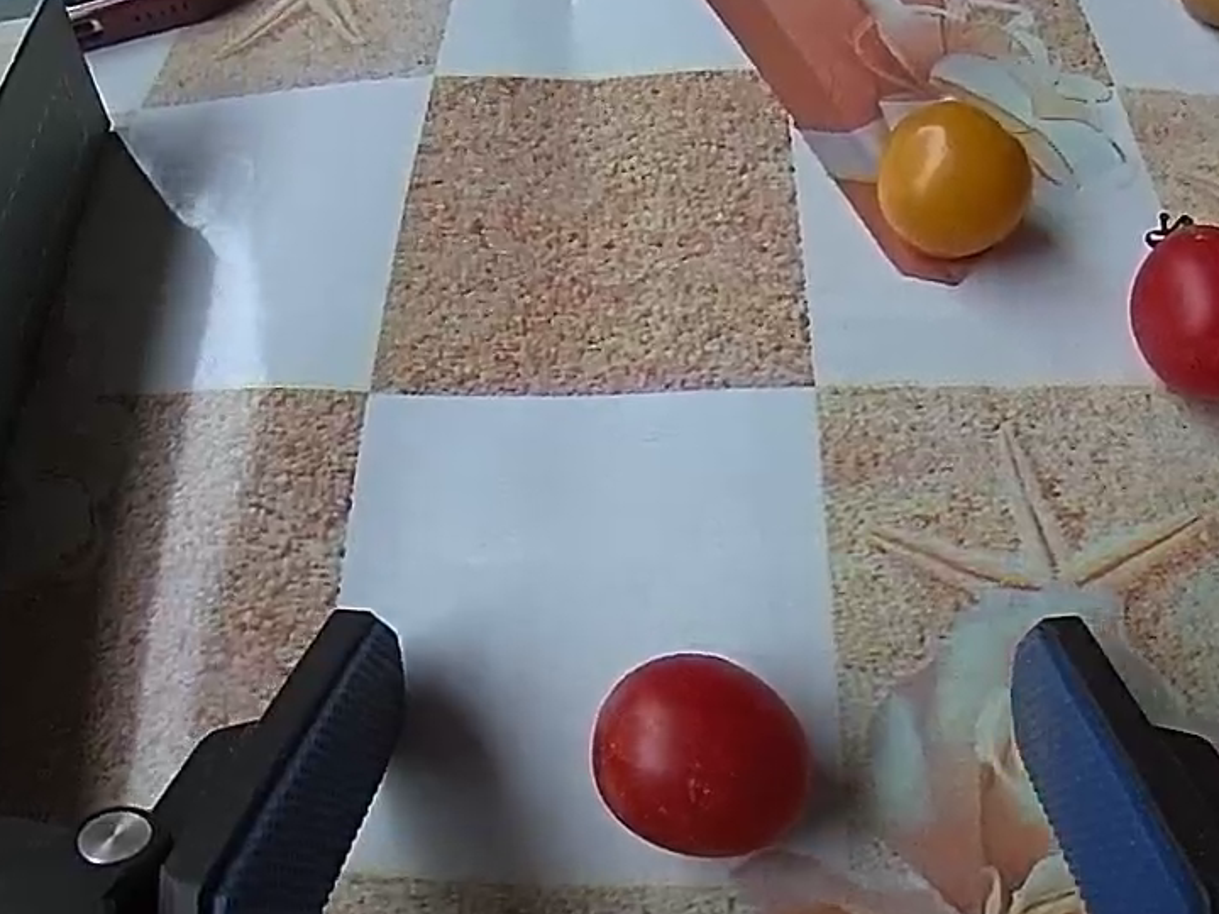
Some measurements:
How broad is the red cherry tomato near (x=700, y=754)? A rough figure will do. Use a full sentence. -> The red cherry tomato near (x=700, y=754) is roughly 2 cm across.
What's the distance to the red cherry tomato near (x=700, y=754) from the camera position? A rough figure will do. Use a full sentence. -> Measured from the camera, the red cherry tomato near (x=700, y=754) is 10 cm away.
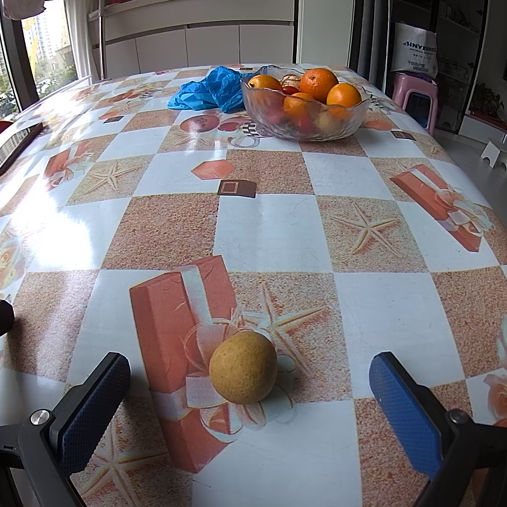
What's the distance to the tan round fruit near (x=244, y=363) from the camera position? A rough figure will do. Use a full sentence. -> Measured from the camera, the tan round fruit near (x=244, y=363) is 9 cm away.
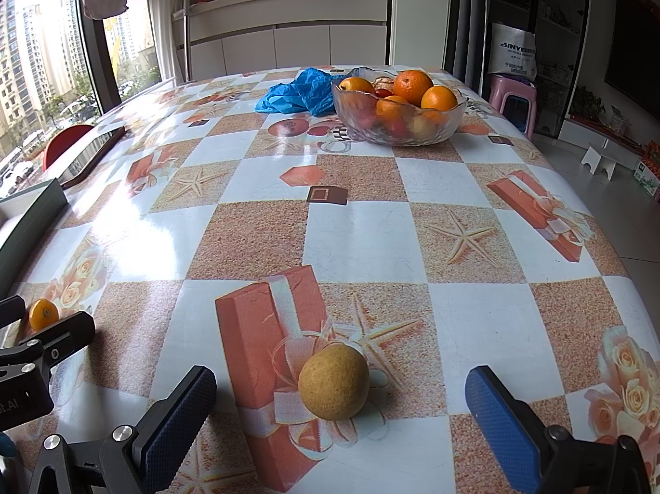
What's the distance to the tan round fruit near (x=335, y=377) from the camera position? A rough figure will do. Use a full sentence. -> Measured from the camera, the tan round fruit near (x=335, y=377) is 9 cm away.
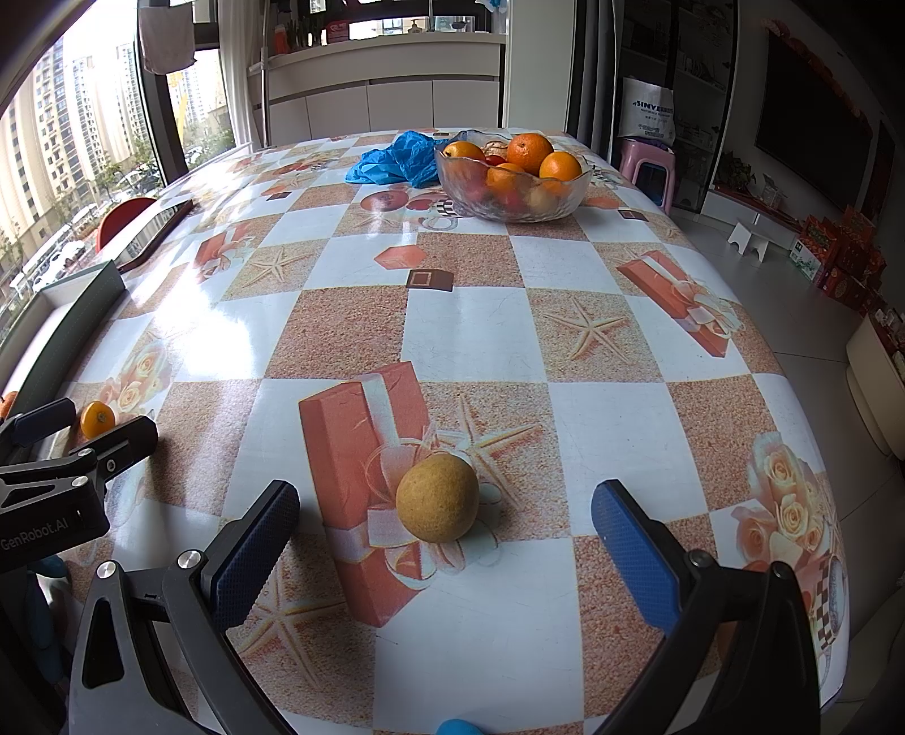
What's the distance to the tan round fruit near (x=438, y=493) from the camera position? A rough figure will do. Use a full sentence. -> Measured from the camera, the tan round fruit near (x=438, y=493) is 9 cm away.
